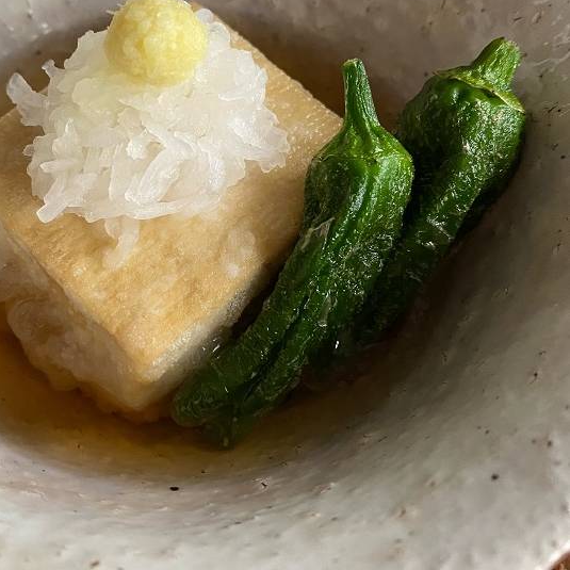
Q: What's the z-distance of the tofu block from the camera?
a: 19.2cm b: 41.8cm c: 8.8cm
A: a
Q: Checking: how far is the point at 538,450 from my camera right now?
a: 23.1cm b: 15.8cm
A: b
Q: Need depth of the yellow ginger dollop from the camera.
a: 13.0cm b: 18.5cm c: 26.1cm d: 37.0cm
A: b
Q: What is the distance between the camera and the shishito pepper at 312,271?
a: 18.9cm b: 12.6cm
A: a
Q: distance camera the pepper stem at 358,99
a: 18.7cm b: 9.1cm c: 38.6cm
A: a
